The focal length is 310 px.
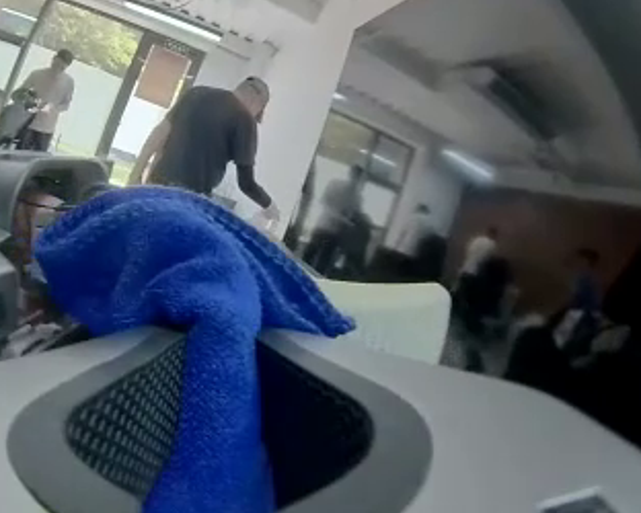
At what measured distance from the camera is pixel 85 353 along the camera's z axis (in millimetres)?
72

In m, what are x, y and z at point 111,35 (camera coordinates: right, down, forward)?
(-2.447, -2.625, 2.539)

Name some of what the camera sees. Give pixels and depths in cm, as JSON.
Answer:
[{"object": "cloth", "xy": [194, 368], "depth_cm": 9.6}]

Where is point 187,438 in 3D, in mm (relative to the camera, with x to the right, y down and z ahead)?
(-40, 63, 96)

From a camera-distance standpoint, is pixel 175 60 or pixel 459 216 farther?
pixel 175 60

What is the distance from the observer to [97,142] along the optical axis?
299.0 cm

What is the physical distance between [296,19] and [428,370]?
2.95 metres

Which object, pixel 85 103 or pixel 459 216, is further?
pixel 85 103

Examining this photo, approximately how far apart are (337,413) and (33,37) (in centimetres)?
458.2

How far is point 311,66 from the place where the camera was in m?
2.22

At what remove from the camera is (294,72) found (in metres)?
2.46

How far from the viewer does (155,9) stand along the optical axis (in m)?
2.08

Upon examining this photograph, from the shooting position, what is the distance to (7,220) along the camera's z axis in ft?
0.26

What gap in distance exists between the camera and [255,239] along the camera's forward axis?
0.11 metres

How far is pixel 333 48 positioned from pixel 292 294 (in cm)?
238.7

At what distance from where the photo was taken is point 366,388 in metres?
0.08

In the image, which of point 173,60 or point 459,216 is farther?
point 173,60

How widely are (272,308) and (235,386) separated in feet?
0.10
